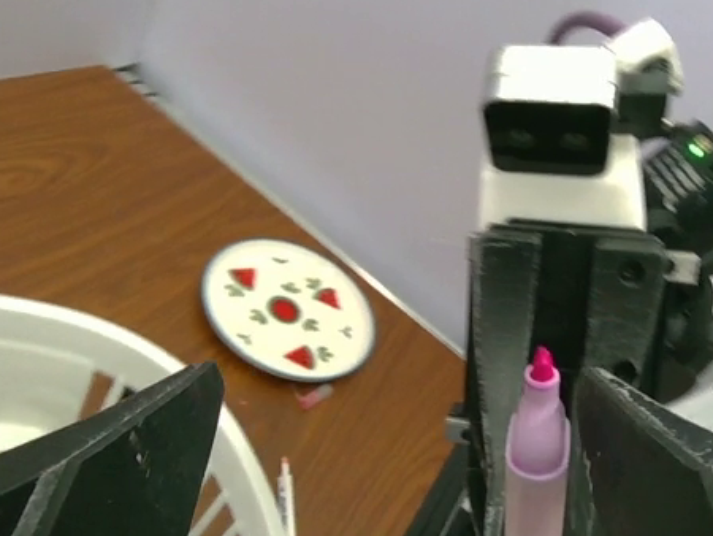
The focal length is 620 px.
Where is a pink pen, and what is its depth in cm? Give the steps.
Position in the image: (537, 432)
Edge pixels: (506, 500), (565, 501)
Size in pixels = √((565 - 506)² + (501 - 500)²) = 59 px
True size ≈ 1.4 cm
Depth = focal length × true size / size in pixels = 620 × 1.4 / 59 = 14.7 cm
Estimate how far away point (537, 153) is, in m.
0.21
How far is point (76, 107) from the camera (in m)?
0.78
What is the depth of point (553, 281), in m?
0.22
